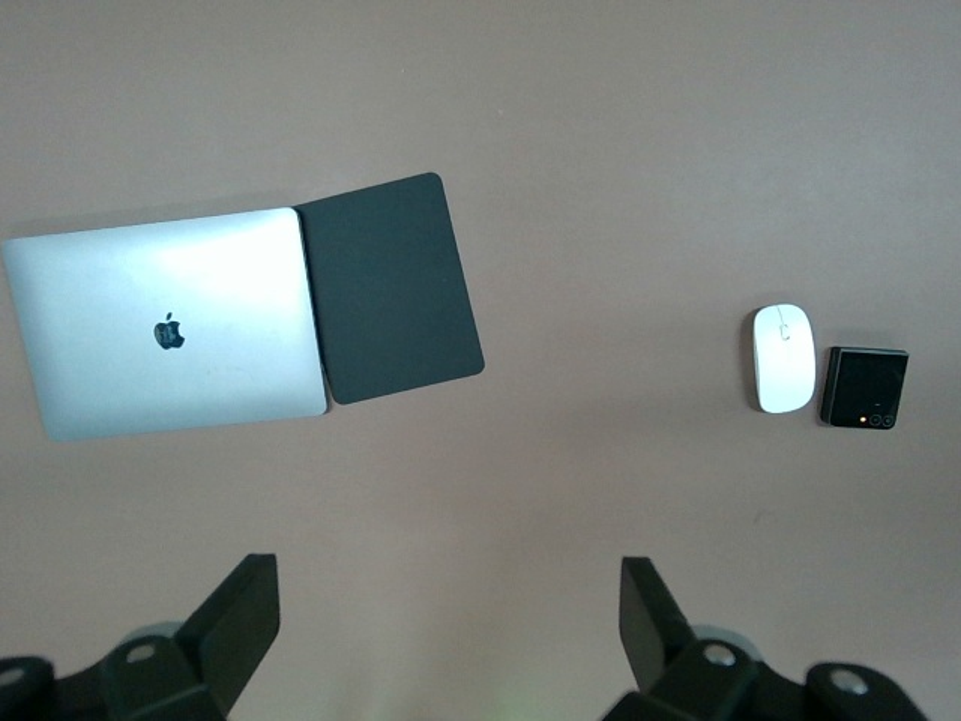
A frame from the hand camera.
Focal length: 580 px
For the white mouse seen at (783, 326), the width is 6 cm.
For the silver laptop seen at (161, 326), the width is 21 cm.
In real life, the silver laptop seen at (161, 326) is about 30 cm long.
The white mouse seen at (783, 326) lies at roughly 58 cm from the camera.
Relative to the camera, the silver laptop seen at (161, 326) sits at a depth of 59 cm.
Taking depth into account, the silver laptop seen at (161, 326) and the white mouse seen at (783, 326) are 63 cm apart.
